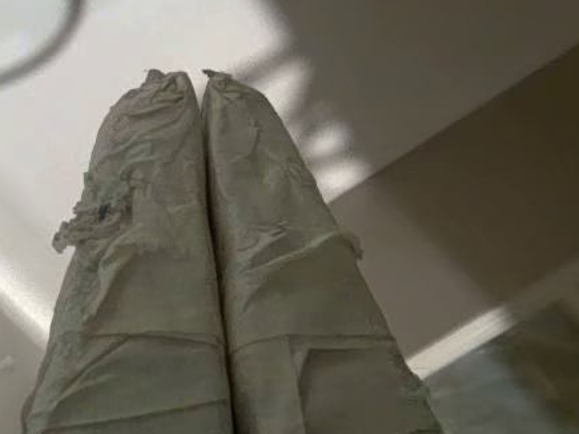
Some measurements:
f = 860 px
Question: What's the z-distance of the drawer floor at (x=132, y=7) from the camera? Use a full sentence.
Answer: The drawer floor at (x=132, y=7) has a depth from the camera of 42.2 cm.

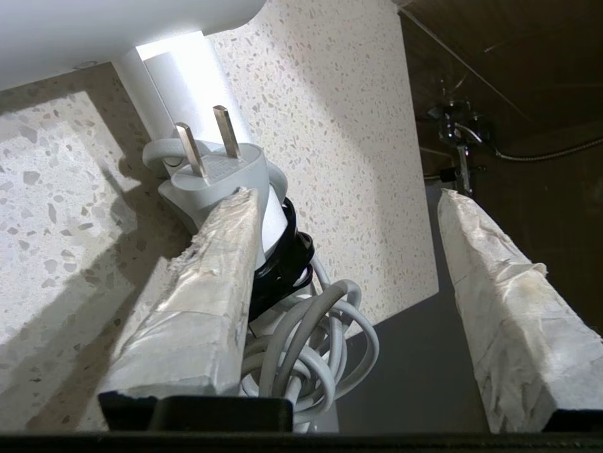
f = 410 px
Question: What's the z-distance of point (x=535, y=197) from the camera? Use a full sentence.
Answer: Point (x=535, y=197) has a depth from the camera of 106.3 cm.

